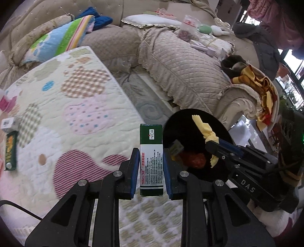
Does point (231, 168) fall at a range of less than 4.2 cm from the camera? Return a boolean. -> false
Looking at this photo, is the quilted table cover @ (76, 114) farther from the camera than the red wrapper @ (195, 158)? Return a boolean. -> false
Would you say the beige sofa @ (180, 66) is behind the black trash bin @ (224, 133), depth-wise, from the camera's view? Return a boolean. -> true
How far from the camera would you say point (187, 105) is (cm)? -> 74.6 cm
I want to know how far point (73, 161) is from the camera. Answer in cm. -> 15.0 cm
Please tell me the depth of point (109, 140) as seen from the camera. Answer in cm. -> 18.3 cm
